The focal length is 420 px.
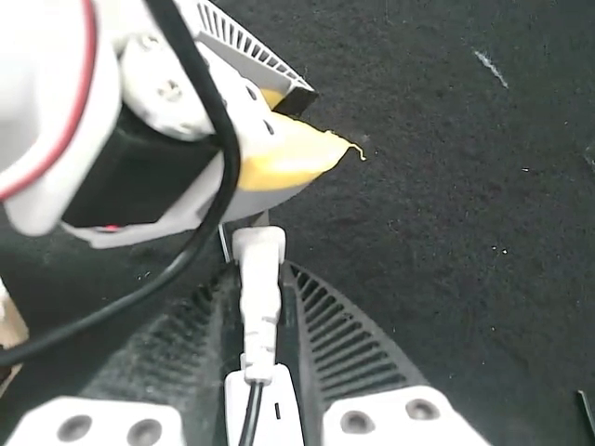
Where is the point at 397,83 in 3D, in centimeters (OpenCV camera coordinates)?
(6.8, -8.6, 27.2)

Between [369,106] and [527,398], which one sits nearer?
[527,398]

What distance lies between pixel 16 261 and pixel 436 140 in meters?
0.24

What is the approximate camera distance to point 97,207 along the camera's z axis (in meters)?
0.08

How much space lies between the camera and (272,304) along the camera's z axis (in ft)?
0.40

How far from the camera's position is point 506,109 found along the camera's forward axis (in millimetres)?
281

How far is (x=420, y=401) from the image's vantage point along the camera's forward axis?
81 mm

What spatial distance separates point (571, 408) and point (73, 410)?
0.24 metres

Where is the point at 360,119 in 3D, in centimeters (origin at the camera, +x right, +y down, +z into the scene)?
(4.1, -6.0, 25.7)

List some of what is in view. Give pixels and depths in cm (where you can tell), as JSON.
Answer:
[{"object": "white plug", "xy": [261, 252], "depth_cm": 12.8}, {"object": "cord", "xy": [250, 423]}]

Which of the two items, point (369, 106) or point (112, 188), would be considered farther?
point (369, 106)

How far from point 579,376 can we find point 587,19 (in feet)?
0.90

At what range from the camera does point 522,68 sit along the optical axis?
29.7cm

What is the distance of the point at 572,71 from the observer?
1.002 feet

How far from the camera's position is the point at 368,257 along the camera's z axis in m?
0.23

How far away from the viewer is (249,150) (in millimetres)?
96

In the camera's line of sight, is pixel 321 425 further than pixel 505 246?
No

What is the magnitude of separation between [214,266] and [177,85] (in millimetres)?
140
